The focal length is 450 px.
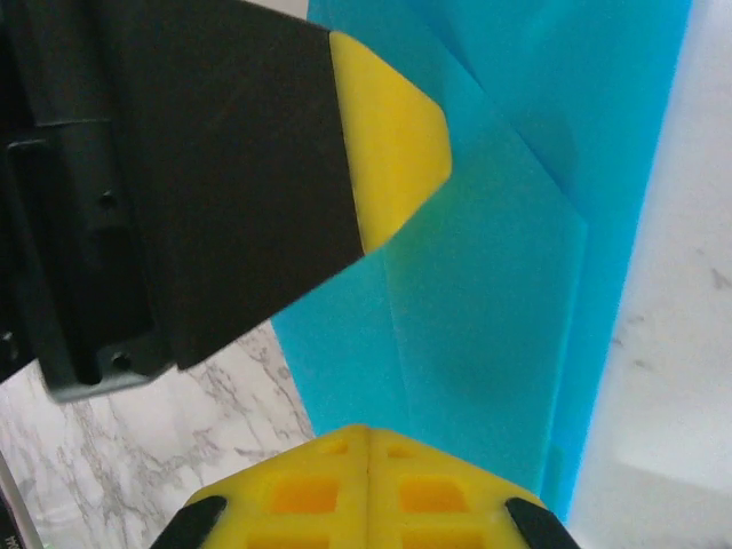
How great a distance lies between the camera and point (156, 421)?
19.6 cm

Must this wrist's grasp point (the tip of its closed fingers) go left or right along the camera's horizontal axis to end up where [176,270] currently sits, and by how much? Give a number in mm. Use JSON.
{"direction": "left", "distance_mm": 28}

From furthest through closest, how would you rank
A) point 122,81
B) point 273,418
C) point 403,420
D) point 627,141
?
point 273,418
point 403,420
point 627,141
point 122,81

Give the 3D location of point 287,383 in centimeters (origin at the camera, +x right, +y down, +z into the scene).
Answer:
(-2.5, 3.3, 14.2)

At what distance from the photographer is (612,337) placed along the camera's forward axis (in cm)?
8.4

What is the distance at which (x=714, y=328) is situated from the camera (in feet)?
0.244

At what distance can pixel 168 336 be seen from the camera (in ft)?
0.231

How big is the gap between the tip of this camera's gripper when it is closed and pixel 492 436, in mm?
30

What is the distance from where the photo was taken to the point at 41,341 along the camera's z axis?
6.9cm

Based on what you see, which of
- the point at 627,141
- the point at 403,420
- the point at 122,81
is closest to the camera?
the point at 122,81

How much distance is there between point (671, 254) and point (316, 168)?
63 mm

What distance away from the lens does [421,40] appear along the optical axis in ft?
0.349

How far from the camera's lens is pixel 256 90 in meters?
0.065

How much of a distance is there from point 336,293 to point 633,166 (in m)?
0.078

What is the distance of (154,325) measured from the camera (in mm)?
73

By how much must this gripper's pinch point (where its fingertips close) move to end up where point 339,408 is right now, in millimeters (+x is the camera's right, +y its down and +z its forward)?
(-8, 2, 38)

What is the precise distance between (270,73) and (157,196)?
24 mm

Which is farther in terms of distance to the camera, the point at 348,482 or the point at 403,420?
the point at 403,420

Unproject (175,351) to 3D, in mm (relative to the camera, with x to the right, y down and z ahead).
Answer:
(-30, 12, 70)

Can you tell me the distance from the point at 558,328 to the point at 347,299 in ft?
0.188

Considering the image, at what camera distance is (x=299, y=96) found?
0.221 ft

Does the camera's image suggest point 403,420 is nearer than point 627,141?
No

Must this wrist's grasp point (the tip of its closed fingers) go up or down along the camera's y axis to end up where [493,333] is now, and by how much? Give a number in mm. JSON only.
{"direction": "up", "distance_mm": 24}

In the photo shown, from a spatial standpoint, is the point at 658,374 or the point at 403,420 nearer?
the point at 658,374

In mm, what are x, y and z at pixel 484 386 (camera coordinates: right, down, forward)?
(27, 25, 102)

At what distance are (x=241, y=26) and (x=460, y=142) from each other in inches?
2.15
